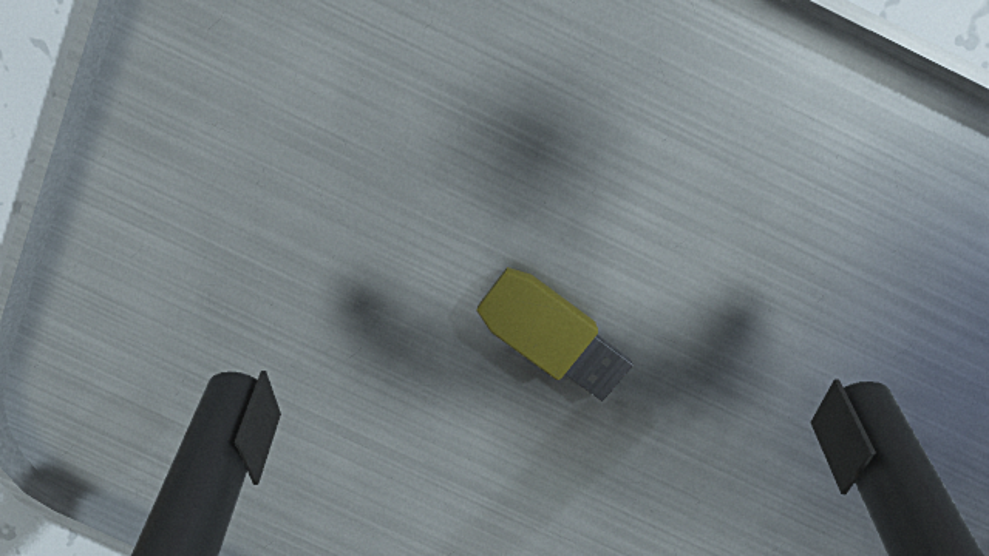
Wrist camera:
With respect to the gripper tips, the lateral displacement of the tray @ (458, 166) is 2.0 centimetres left.
The plug is located 2.9 centimetres from the end effector's fingertips.
The tray has a depth from the camera of 15.2 centimetres.
